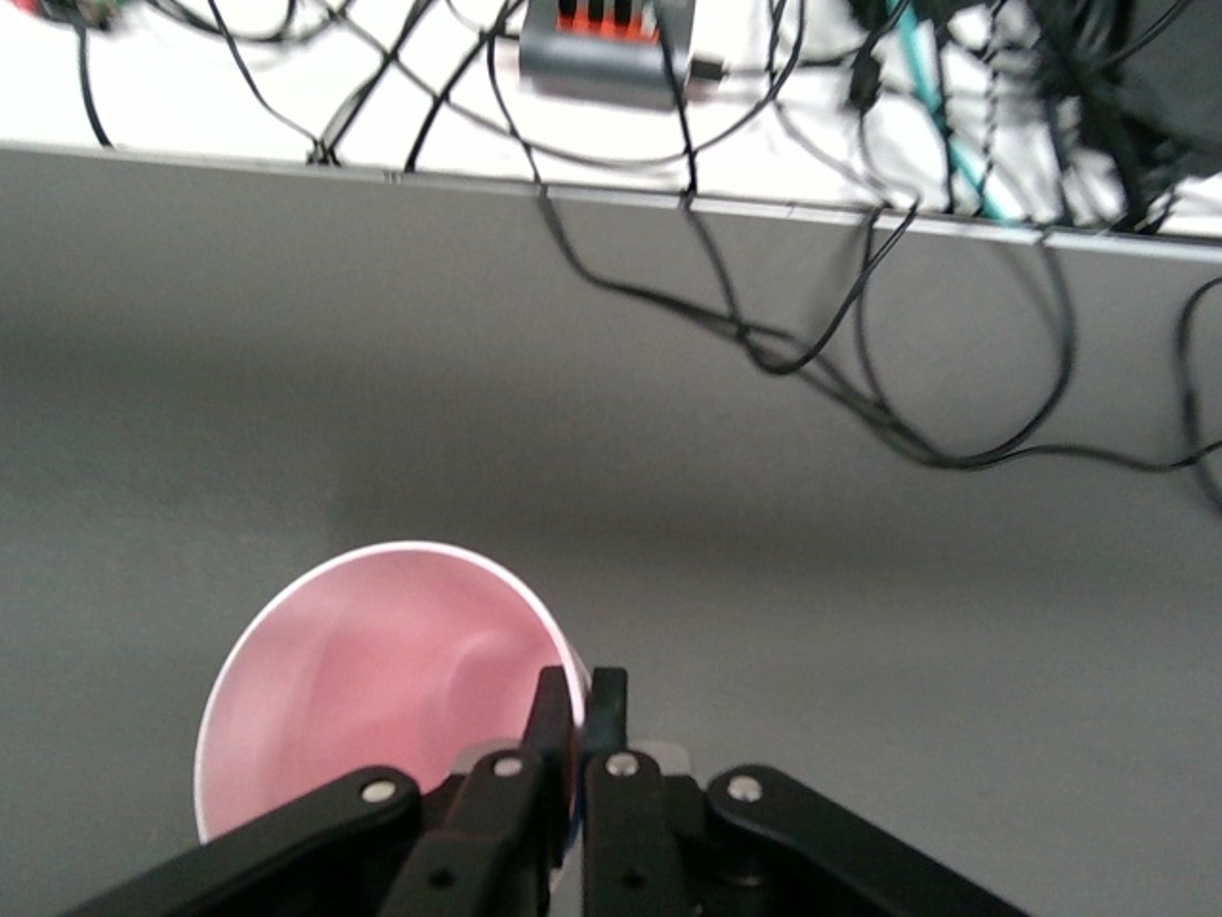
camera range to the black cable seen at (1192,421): 398 mm
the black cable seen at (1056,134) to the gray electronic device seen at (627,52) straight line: 250 mm
